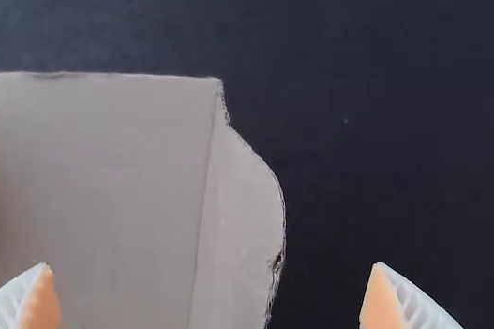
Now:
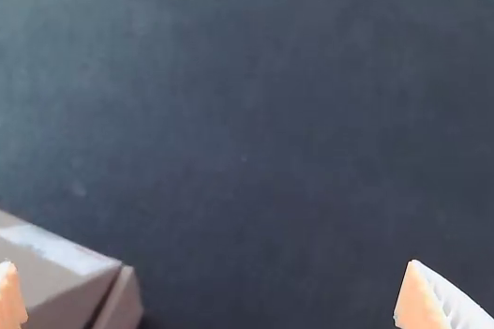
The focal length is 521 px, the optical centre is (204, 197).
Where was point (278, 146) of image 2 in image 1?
[390, 89]
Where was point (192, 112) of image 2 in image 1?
[260, 59]
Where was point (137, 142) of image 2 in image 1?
hidden
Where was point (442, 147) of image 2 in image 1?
out of view
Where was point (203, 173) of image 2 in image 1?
[295, 155]
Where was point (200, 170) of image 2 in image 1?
[289, 150]
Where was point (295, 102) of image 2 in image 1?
[396, 14]
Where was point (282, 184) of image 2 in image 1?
[406, 149]
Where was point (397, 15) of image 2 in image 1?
out of view
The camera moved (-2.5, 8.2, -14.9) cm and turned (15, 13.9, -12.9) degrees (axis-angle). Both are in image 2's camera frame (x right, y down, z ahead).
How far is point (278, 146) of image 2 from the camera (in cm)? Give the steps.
Match in image 1: (390, 89)
Lens distortion: too large to triangulate
Depth ≈ 48.3 cm
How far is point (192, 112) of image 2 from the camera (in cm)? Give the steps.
Match in image 1: (260, 59)
Lens distortion: too large to triangulate
Depth ≈ 50.3 cm
